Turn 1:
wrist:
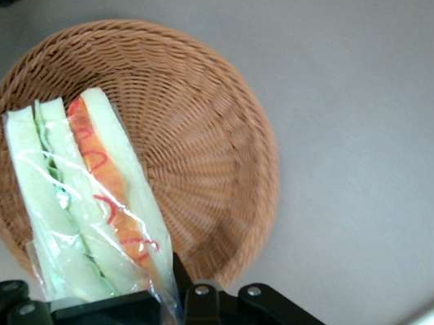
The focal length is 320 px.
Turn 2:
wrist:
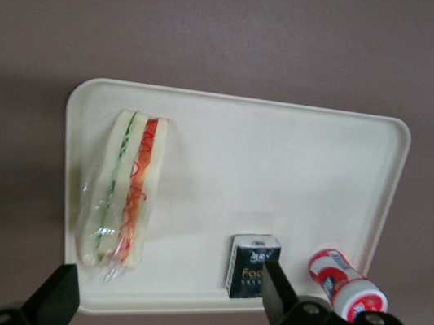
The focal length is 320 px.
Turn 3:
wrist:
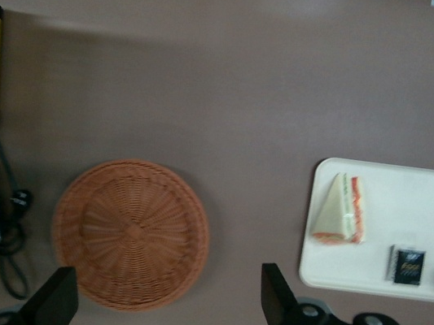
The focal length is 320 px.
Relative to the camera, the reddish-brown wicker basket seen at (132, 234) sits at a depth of 63 cm.
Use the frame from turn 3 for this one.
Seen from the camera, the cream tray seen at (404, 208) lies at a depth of 64 cm.
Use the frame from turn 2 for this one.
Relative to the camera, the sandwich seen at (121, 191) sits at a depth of 30 cm.
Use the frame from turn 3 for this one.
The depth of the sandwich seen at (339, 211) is 63 cm.
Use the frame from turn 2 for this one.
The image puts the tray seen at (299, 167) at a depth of 37 cm.
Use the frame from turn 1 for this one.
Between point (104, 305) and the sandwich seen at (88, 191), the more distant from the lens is the sandwich seen at (88, 191).
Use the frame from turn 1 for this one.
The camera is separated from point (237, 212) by 33 cm.
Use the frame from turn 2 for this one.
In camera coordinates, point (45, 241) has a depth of 34 cm.
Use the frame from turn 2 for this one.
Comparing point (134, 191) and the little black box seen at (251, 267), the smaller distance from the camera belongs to point (134, 191).
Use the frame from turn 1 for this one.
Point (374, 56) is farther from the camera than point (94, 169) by 18 cm.
